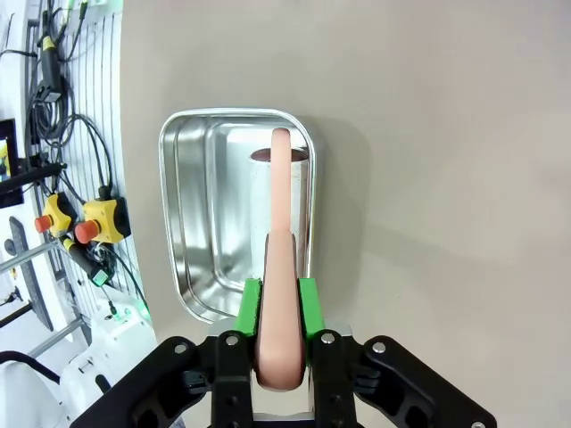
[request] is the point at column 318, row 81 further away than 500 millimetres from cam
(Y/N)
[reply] N
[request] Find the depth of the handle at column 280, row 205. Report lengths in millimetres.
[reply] 168 millimetres
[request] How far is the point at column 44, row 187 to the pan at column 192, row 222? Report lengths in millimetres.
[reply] 698 millimetres
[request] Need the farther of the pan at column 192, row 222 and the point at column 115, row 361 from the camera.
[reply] the point at column 115, row 361
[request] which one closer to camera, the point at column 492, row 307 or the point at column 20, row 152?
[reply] the point at column 492, row 307
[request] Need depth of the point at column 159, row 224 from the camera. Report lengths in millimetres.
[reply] 345 millimetres
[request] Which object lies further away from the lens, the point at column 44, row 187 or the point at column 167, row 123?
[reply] the point at column 44, row 187
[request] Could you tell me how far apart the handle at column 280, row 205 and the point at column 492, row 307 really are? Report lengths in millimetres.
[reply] 206 millimetres
